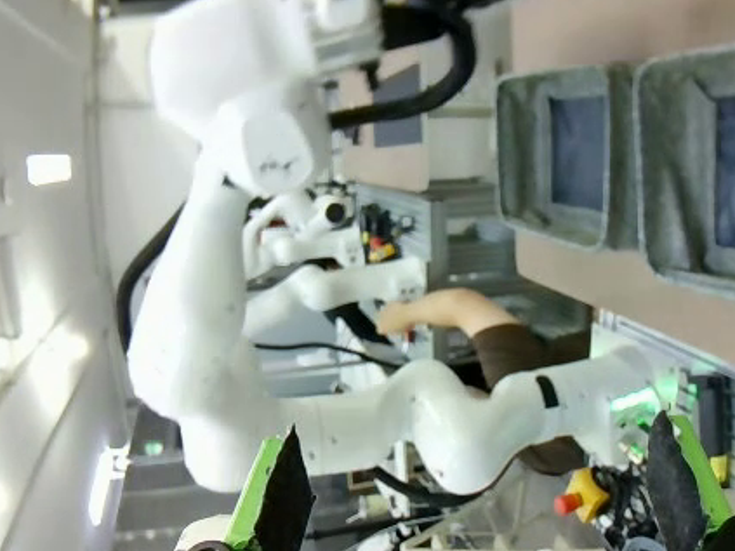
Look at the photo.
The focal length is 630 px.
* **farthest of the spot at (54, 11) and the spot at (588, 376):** The spot at (54, 11).
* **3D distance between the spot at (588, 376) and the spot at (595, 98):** 0.42m.
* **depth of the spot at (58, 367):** 3.89m.
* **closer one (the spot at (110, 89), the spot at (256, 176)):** The spot at (256, 176).
